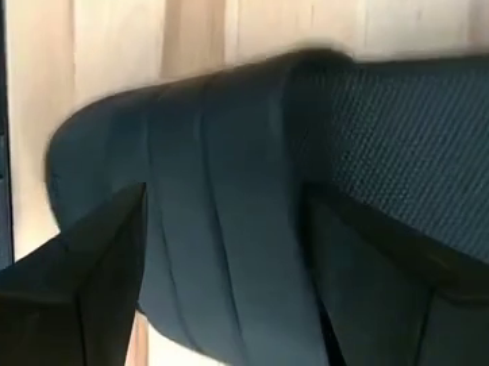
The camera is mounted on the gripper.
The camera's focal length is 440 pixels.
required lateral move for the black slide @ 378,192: right
